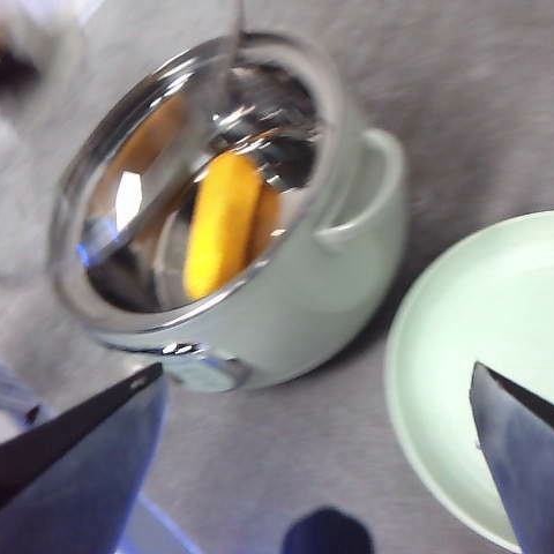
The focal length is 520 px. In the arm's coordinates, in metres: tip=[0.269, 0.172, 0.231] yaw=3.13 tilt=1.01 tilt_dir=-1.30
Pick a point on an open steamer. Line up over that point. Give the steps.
Open steamer: at (289, 300)
Going straight down, the gripper lands at: (463, 506)
Error right in the image ≈ -0.070 m
Error up in the image ≈ 0.102 m
Image right, in the arm's axes = (cos(yaw), sin(yaw)) = (cos(3.13), sin(3.13)) = (-1.000, 0.012)
Image up, in the arm's axes = (-sin(yaw), cos(yaw)) = (-0.012, -1.000)
Move = error right · image right + error up · image up = -0.070 · (-1.000, 0.012) + 0.102 · (-0.012, -1.000) = (0.069, -0.103) m
Goal = tip + move = (0.269, 0.172) + (0.069, -0.103) = (0.338, 0.069) m
Distance to move = √(0.069² + (-0.103)²) = 0.124 m
Already lined up (within 0.02 m)? 0.124 ≥ 0.02, so no
